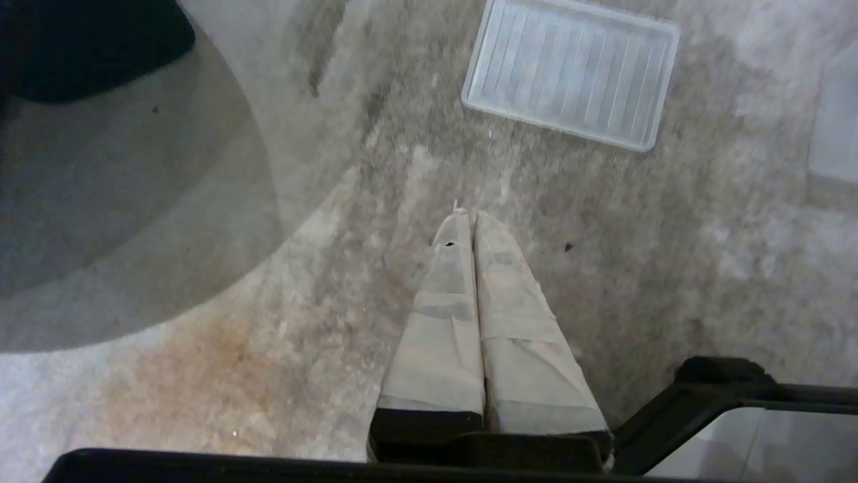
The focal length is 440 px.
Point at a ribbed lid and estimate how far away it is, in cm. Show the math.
Location: (570, 70)
Edges: (475, 42), (666, 90)
Size in pixels = sqrt((666 - 475)^2 + (90 - 42)^2) = 197 px
Actual size: about 27.4 cm
Distance = focal length * actual size / size in pixels = 440 * 27.4 / 197 = 61.2 cm
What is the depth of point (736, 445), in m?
0.33
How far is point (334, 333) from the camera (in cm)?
59.3
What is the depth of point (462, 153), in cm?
60.4
